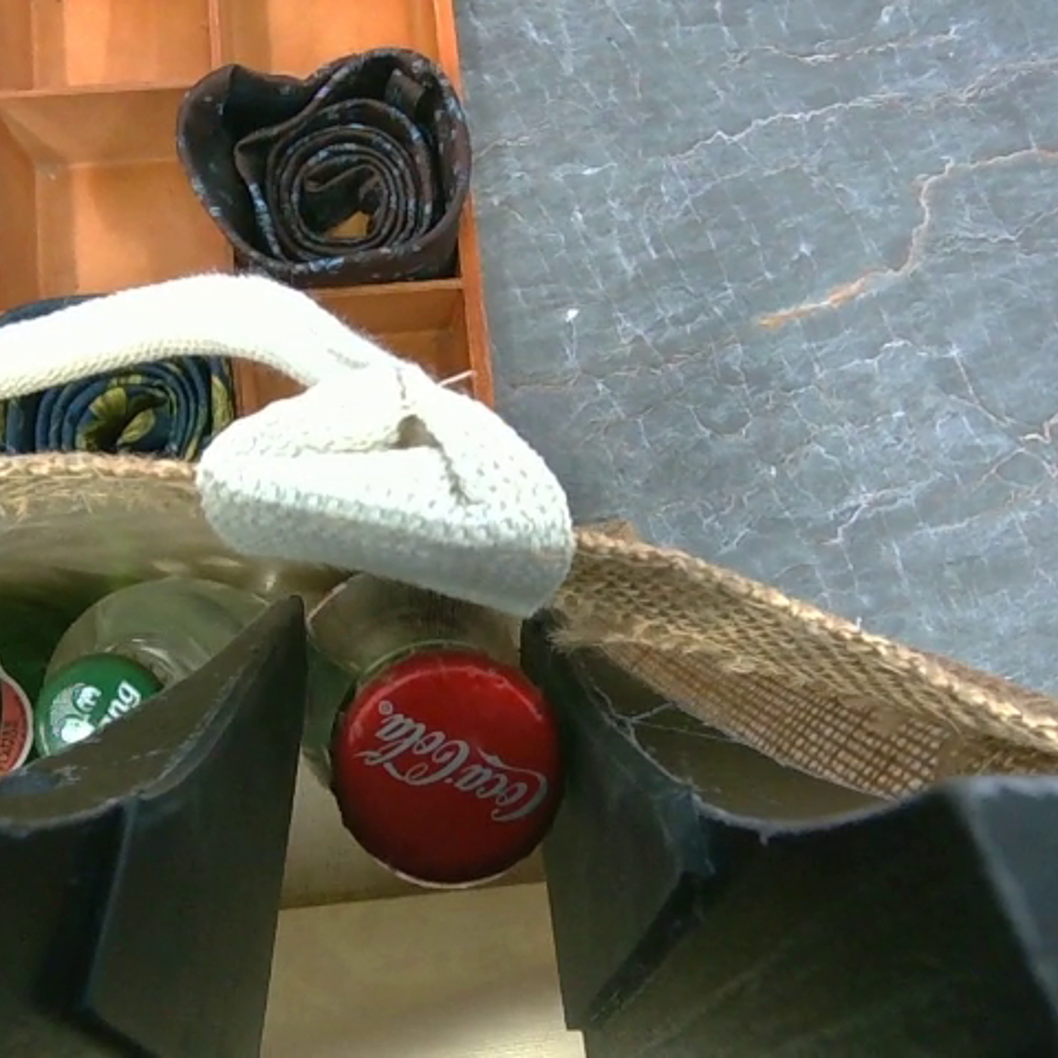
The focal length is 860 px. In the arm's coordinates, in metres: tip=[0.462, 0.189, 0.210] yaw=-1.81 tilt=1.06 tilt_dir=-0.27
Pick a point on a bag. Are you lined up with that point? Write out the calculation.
Bag: at (375, 472)
Where the gripper would land if lowered vertically: (412, 629)
Gap right in the picture: about -0.007 m
Gap up in the picture: about 0.013 m
Picture right, in the arm's axes = (cos(yaw), sin(yaw)) = (cos(-1.81), sin(-1.81)) = (-0.237, -0.972)
Picture up, in the arm's axes = (-sin(yaw), cos(yaw)) = (0.972, -0.237)
Move = gap right * picture right + gap up * picture up = -0.007 * (-0.237, -0.972) + 0.013 * (0.972, -0.237) = (0.014, 0.004) m
Goal = tip + move = (0.462, 0.189) + (0.014, 0.004) = (0.476, 0.193) m
Distance to move = sqrt(0.014^2 + 0.004^2) = 0.015 m
Lined up (within 0.02 m)? 0.015 < 0.02, so yes
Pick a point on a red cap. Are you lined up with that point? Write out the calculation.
Red cap: at (446, 754)
Where the gripper would land if lowered vertically: (412, 629)
Gap right in the picture: about 0.001 m
Gap up in the picture: about -0.017 m
Picture right, in the arm's axes = (cos(yaw), sin(yaw)) = (cos(-1.81), sin(-1.81)) = (-0.237, -0.972)
Picture up, in the arm's axes = (-sin(yaw), cos(yaw)) = (0.972, -0.237)
Move = gap right * picture right + gap up * picture up = 0.001 * (-0.237, -0.972) + (-0.017) * (0.972, -0.237) = (-0.017, 0.003) m
Goal = tip + move = (0.462, 0.189) + (-0.017, 0.003) = (0.445, 0.192) m
Distance to move = sqrt((-0.017)^2 + 0.003^2) = 0.017 m
Lined up (within 0.02 m)? 0.017 < 0.02, so yes
